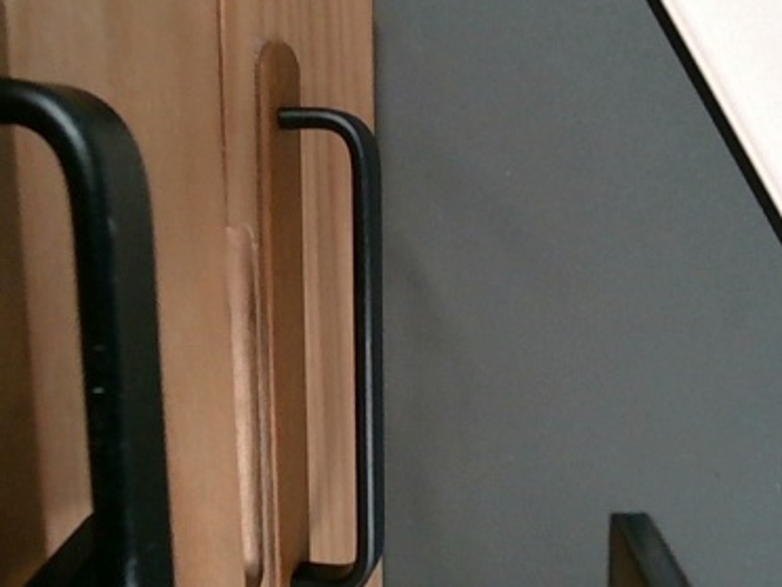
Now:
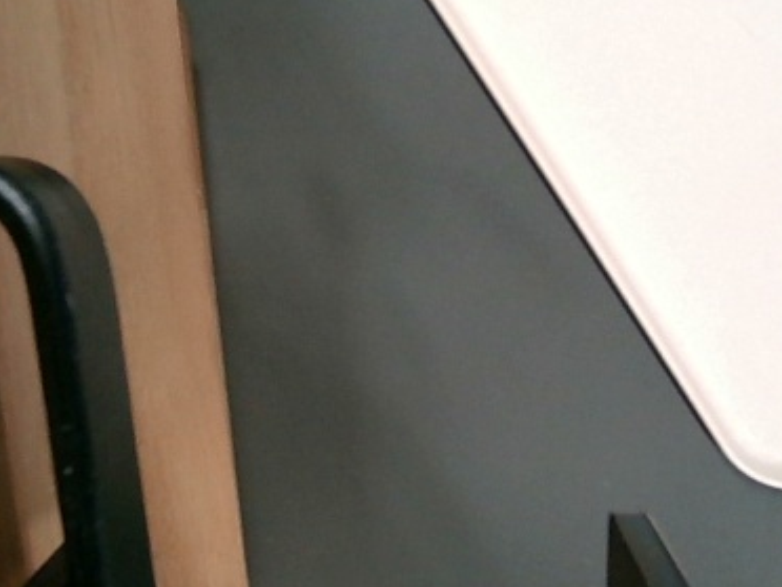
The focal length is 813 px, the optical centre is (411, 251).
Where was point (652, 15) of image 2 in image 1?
out of view
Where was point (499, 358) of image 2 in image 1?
[675, 347]
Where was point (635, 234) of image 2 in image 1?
out of view
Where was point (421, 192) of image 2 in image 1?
[609, 170]
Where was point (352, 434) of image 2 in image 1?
[508, 416]
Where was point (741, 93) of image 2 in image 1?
out of view
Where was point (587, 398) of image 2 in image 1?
[766, 395]
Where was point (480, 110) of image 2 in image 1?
[681, 89]
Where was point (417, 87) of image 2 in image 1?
[616, 61]
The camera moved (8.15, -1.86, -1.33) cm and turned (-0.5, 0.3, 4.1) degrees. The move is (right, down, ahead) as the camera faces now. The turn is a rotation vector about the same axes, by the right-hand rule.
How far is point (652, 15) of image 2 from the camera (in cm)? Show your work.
Same point in image 1: out of view, so can't triangulate
Depth ≈ 35.1 cm
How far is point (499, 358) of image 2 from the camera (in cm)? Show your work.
Same point in image 1: (675, 347)
Lens distortion: small
Corrected for the turn = (675, 347) rotated by (0.5, -0.3, -4.1) degrees = (676, 321)
Shift in x = 676 - 499 = 177 px
Pixels from centre = 676 - 411 = 265 px
Depth = (focal length × move right - pixels from centre × move ahead) / shift = (813 × 8.15 - 265 × (-1.33)) / 177 = (6625.95 - (-352.45)) / 177 = 6978.4 / 177 = 39.4 cm
